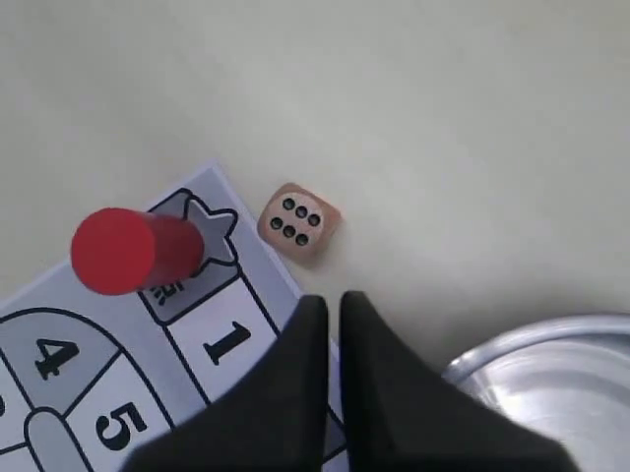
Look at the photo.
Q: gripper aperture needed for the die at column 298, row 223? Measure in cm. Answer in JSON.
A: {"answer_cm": 3.0}
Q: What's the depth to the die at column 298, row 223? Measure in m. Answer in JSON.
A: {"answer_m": 0.206}
